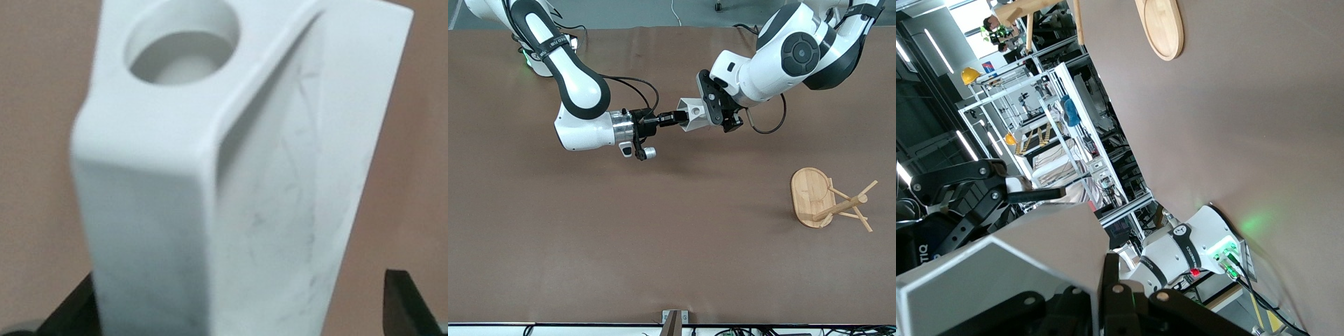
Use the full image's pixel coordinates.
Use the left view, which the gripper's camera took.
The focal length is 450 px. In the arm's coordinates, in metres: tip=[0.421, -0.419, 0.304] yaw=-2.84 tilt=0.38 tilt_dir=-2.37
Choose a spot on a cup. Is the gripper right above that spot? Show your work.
Cup: at (242, 168)
Spot straight below the gripper: (250, 297)
Error right in the picture ≈ -0.023 m
Error up in the picture ≈ 0.048 m
Picture right, in the arm's axes = (cos(yaw), sin(yaw)) = (cos(-2.84), sin(-2.84)) = (-0.955, -0.297)
Picture up, in the arm's axes = (-sin(yaw), cos(yaw)) = (0.297, -0.955)
Move = error right × picture right + error up × picture up = -0.023 × (-0.955, -0.297) + 0.048 × (0.297, -0.955) = (0.036, -0.039) m
Target = tip + move = (0.421, -0.419) + (0.036, -0.039) = (0.457, -0.458) m
Length of the move = √(0.036² + (-0.039)²) = 0.053 m
Lined up (within 0.02 m)? 0.053 ≥ 0.02, so no
